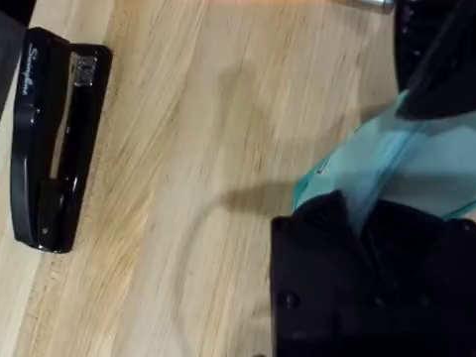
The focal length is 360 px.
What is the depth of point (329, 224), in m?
0.163
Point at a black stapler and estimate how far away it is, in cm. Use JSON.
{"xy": [54, 149], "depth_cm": 29.3}
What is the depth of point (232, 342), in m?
0.275
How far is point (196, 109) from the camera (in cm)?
30.6
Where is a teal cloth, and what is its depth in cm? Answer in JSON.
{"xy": [416, 169], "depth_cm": 18.2}
